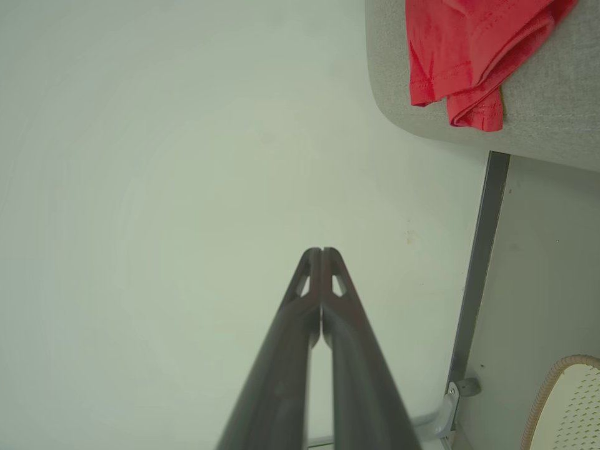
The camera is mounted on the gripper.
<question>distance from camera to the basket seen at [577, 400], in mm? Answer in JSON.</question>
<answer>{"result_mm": 362}</answer>
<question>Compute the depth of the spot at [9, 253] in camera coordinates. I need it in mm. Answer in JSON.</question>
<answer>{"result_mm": 612}</answer>
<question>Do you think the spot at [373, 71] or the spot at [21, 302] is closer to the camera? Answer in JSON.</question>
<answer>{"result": "spot at [373, 71]"}</answer>
